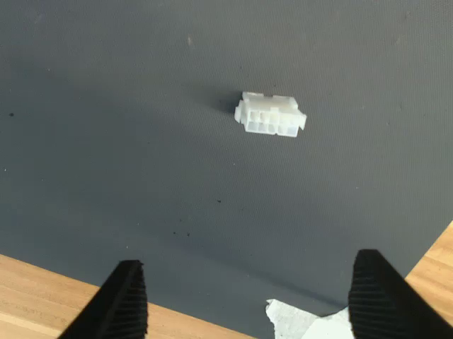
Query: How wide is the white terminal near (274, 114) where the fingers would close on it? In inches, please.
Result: 1.2 in, roughly.
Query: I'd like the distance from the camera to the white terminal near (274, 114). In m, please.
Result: I'd say 0.182 m.
